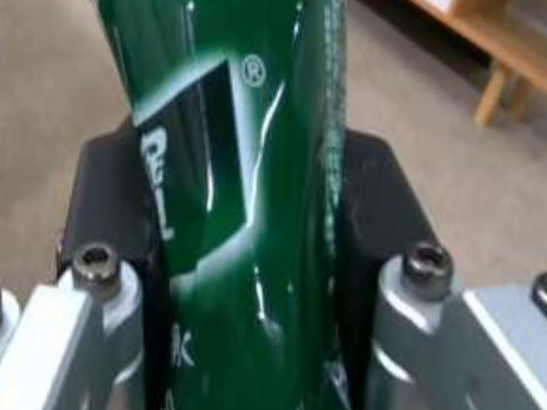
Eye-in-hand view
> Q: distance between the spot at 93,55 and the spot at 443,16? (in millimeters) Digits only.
893
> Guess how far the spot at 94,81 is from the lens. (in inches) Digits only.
47.1
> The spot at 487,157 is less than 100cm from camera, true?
no
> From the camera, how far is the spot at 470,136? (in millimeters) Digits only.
1560
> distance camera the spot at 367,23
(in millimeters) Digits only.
1853
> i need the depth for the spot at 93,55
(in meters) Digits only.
1.249
